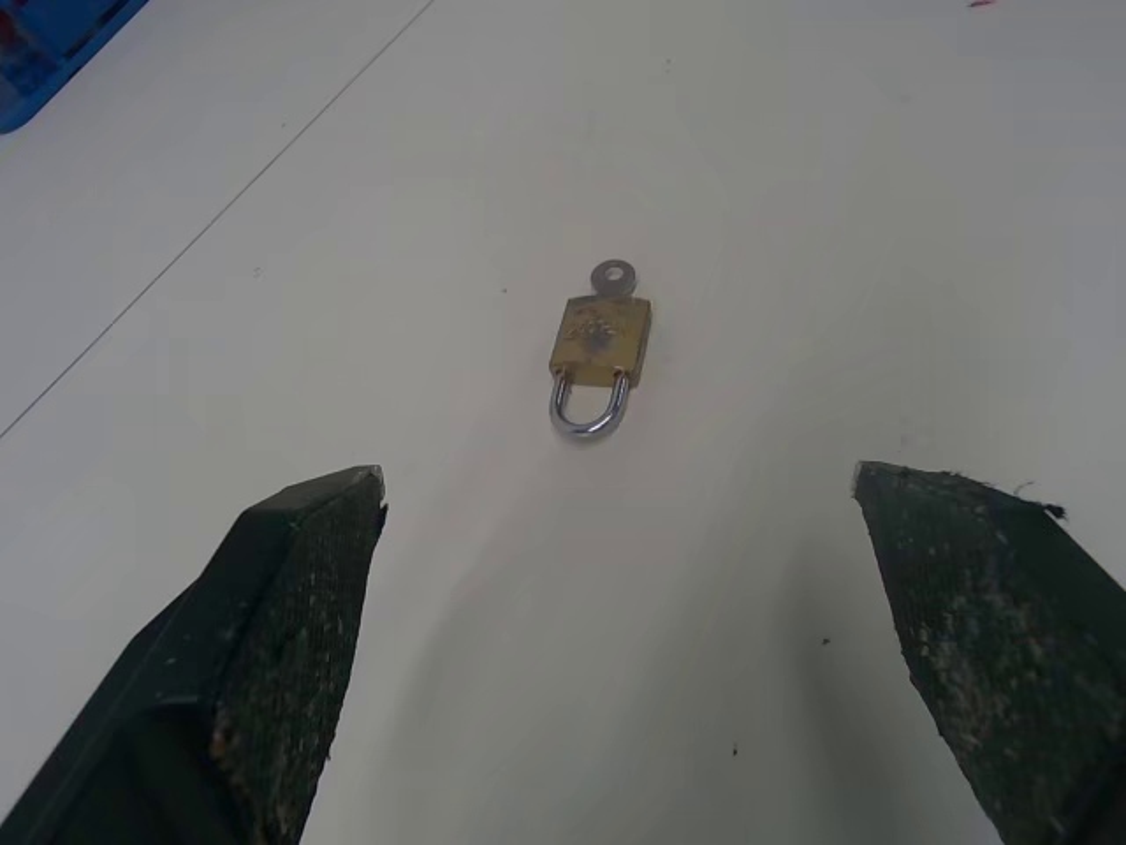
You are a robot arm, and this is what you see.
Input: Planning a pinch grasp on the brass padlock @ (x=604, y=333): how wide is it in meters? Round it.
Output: 0.02 m.
